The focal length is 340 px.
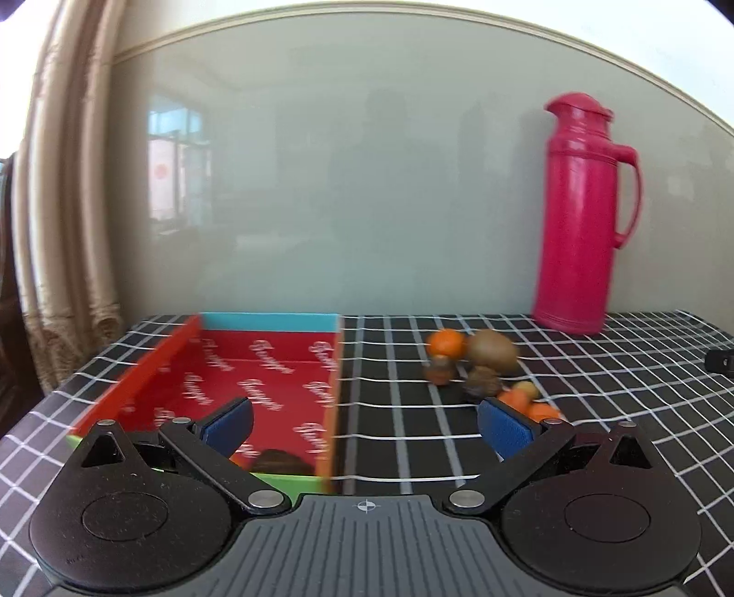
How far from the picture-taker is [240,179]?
51.2 centimetres

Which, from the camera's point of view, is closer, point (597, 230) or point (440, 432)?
point (440, 432)

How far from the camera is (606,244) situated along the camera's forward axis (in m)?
0.426

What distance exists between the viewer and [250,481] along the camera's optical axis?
6.6 cm

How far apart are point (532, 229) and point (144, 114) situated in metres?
0.748

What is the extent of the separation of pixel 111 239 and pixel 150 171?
0.161 metres

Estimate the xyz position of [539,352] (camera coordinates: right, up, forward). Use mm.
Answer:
(229, -46, 410)

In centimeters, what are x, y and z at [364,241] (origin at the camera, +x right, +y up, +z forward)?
(-0.2, 12.3, 54.7)

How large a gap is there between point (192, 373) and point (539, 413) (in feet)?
1.127

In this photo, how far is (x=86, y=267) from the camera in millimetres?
465

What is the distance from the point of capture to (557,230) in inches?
17.99

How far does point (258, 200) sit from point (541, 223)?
1.593ft

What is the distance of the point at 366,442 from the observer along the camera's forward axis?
0.259 m

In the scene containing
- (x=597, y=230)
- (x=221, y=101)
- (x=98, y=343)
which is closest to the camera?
(x=597, y=230)

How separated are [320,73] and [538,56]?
0.396 meters

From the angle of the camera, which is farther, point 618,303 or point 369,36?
point 618,303

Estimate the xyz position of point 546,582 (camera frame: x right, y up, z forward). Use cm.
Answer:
(2.8, -4.2, 3.6)

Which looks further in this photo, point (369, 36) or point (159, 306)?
point (159, 306)

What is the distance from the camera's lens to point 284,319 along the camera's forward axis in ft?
1.213

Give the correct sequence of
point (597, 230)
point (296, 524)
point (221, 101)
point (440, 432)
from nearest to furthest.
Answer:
1. point (296, 524)
2. point (440, 432)
3. point (597, 230)
4. point (221, 101)

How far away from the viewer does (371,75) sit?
457 millimetres

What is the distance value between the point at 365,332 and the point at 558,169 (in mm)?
387

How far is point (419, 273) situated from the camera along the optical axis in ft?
1.843
